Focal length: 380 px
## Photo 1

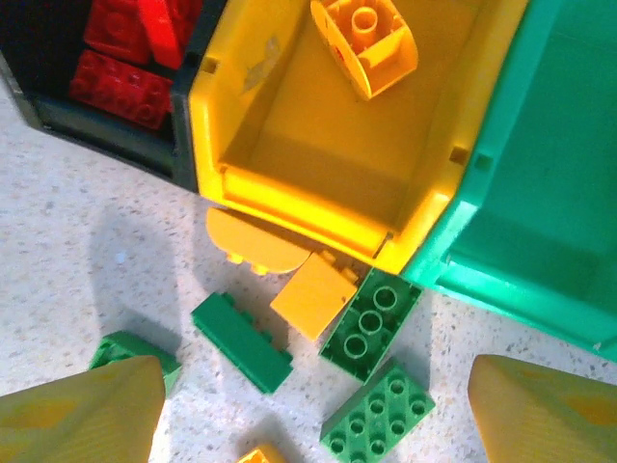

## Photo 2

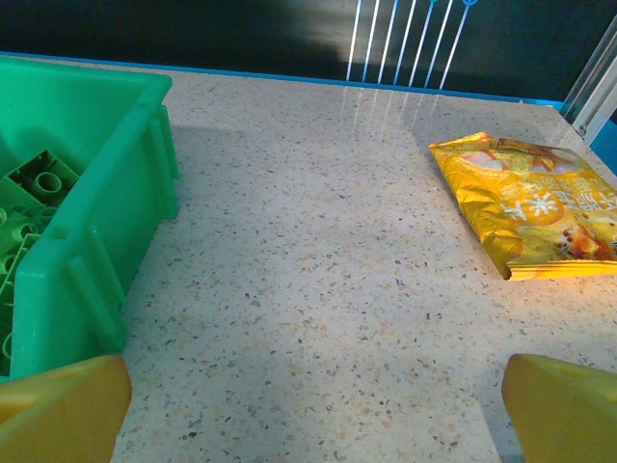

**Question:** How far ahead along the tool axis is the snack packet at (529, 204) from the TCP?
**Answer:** about 165 millimeters

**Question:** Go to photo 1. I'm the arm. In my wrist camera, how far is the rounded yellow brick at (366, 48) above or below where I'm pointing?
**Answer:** up by 73 millimeters

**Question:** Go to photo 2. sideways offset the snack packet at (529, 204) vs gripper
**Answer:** right by 144 millimeters

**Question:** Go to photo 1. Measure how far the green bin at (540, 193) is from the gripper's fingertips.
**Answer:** about 196 millimeters

